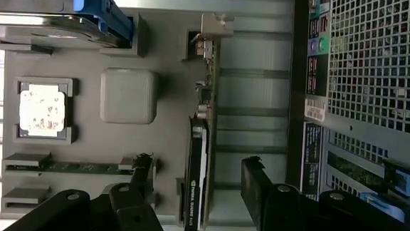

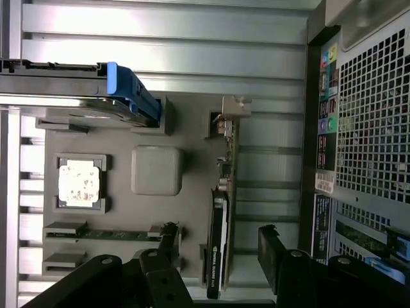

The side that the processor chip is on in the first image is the left.
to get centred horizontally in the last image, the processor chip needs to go right.
